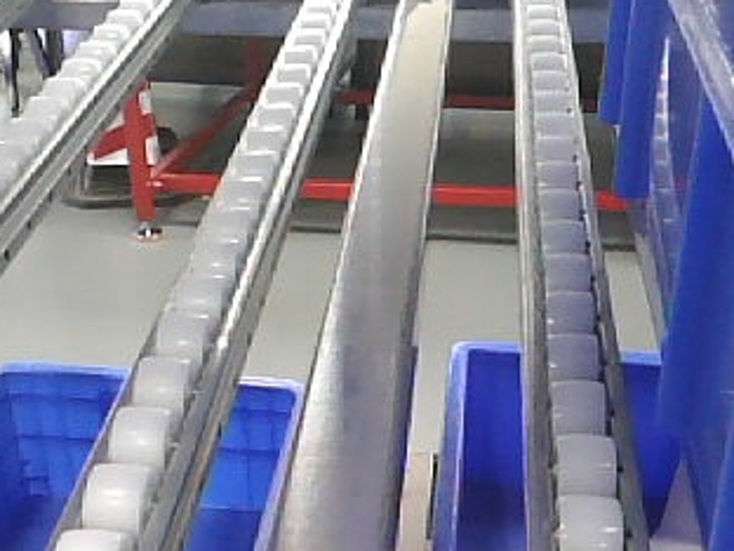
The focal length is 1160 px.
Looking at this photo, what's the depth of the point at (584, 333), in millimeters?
About 526 millimeters.

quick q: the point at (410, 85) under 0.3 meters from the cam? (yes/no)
No.

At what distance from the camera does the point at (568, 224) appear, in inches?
Its depth is about 24.2 inches.

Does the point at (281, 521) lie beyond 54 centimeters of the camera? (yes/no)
No.

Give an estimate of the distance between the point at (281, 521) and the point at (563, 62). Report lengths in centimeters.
Looks like 56.6 centimeters.

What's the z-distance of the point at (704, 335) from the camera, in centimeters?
Close to 40.3 centimeters.

